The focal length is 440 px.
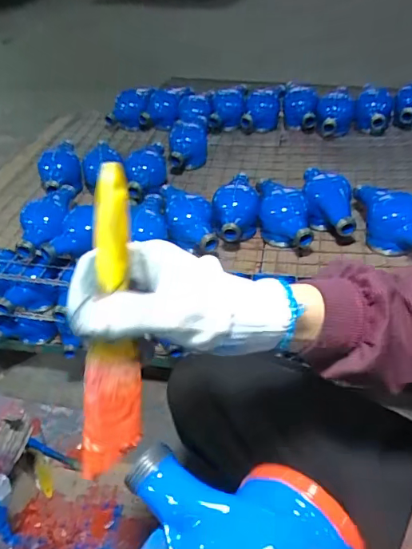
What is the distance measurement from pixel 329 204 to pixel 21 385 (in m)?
0.783

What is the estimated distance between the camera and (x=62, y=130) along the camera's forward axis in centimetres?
116.1

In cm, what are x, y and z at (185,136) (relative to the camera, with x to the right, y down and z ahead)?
(-4.6, -30.9, 99.3)

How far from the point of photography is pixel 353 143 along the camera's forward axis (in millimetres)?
1079

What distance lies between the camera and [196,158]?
3.342 feet

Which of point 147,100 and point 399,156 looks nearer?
point 399,156

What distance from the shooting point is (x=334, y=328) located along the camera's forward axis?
0.312 m

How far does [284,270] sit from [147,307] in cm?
52.1

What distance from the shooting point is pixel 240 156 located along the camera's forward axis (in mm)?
1062

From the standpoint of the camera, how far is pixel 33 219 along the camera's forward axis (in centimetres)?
76.2

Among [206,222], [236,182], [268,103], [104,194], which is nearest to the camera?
[104,194]

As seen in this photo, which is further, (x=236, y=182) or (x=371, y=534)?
(x=236, y=182)

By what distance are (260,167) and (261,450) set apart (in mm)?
735

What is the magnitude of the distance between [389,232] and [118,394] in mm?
592

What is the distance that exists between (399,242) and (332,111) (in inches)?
19.95

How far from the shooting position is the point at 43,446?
820mm

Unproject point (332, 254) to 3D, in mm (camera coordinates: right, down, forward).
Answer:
(221, -36, 779)

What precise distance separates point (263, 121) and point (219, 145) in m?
0.133

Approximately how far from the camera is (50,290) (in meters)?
0.761

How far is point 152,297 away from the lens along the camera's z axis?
10.30 inches

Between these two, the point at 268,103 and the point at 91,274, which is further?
the point at 268,103

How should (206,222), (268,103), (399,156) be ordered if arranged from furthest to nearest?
1. (268,103)
2. (399,156)
3. (206,222)

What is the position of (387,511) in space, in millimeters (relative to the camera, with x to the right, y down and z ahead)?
(167, 218, 405)
